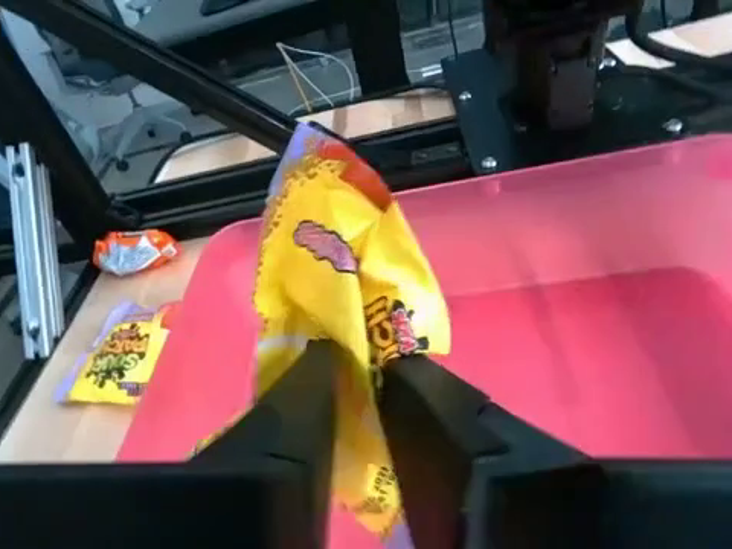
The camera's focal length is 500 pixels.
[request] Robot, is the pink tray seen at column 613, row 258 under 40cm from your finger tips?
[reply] Yep.
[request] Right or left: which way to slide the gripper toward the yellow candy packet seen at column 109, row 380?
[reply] Left.
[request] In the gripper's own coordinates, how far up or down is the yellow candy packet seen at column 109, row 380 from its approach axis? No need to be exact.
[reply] Down by 10cm.
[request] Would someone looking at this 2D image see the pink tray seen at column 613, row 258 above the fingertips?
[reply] Yep.
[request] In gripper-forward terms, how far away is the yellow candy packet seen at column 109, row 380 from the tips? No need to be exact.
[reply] Approximately 15cm.
